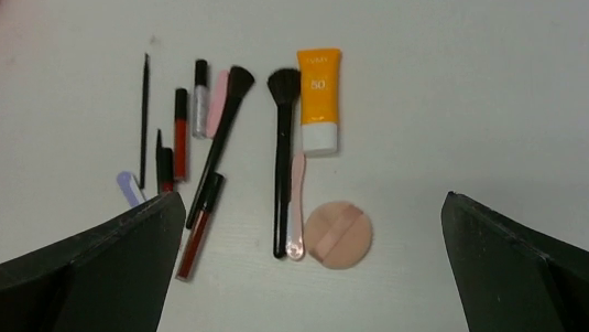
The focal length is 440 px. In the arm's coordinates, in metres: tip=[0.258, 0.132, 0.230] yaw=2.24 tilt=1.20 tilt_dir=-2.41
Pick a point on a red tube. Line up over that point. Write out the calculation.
Red tube: at (178, 135)
Where the gripper would land: (359, 257)
Gap right in the image ≈ -0.177 m
Gap up in the image ≈ 0.124 m
Image right, in the arm's axes = (cos(yaw), sin(yaw)) = (cos(2.24), sin(2.24)) = (-0.620, 0.784)
Image up, in the arm's axes = (-sin(yaw), cos(yaw)) = (-0.784, -0.620)
Move = gap right · image right + gap up · image up = -0.177 · (-0.620, 0.784) + 0.124 · (-0.784, -0.620) = (0.013, -0.216) m
Target = tip + move = (0.258, 0.132) + (0.013, -0.216) = (0.271, -0.084) m
Distance to move = √(0.013² + (-0.216)²) = 0.216 m
Already lined up (within 0.02 m)? 0.216 ≥ 0.02, so no
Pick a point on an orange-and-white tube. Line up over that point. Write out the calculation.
Orange-and-white tube: at (318, 99)
Where the gripper would land: (359, 257)
Gap right in the image ≈ -0.033 m
Gap up in the image ≈ 0.147 m
Image right, in the arm's axes = (cos(yaw), sin(yaw)) = (cos(2.24), sin(2.24)) = (-0.620, 0.784)
Image up, in the arm's axes = (-sin(yaw), cos(yaw)) = (-0.784, -0.620)
Move = gap right · image right + gap up · image up = -0.033 · (-0.620, 0.784) + 0.147 · (-0.784, -0.620) = (-0.095, -0.117) m
Target = tip + move = (0.258, 0.132) + (-0.095, -0.117) = (0.163, 0.015) m
Distance to move = √((-0.095)² + (-0.117)²) = 0.151 m
Already lined up (within 0.02 m)? 0.151 ≥ 0.02, so no
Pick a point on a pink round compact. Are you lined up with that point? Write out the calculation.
Pink round compact: at (336, 234)
Where the gripper would land: (359, 257)
Gap right in the image ≈ -0.019 m
Gap up in the image ≈ 0.020 m
Image right, in the arm's axes = (cos(yaw), sin(yaw)) = (cos(2.24), sin(2.24)) = (-0.620, 0.784)
Image up, in the arm's axes = (-sin(yaw), cos(yaw)) = (-0.784, -0.620)
Move = gap right · image right + gap up · image up = -0.019 · (-0.620, 0.784) + 0.020 · (-0.784, -0.620) = (-0.004, -0.027) m
Target = tip + move = (0.258, 0.132) + (-0.004, -0.027) = (0.254, 0.105) m
Distance to move = √((-0.004)² + (-0.027)²) = 0.027 m
Lined up (within 0.02 m)? 0.027 ≥ 0.02, so no
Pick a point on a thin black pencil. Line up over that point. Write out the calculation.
Thin black pencil: at (144, 116)
Where the gripper would land: (359, 257)
Gap right in the image ≈ -0.223 m
Gap up in the image ≈ 0.151 m
Image right, in the arm's axes = (cos(yaw), sin(yaw)) = (cos(2.24), sin(2.24)) = (-0.620, 0.784)
Image up, in the arm's axes = (-sin(yaw), cos(yaw)) = (-0.784, -0.620)
Move = gap right · image right + gap up · image up = -0.223 · (-0.620, 0.784) + 0.151 · (-0.784, -0.620) = (0.020, -0.268) m
Target = tip + move = (0.258, 0.132) + (0.020, -0.268) = (0.278, -0.136) m
Distance to move = √(0.020² + (-0.268)²) = 0.269 m
Already lined up (within 0.02 m)? 0.269 ≥ 0.02, so no
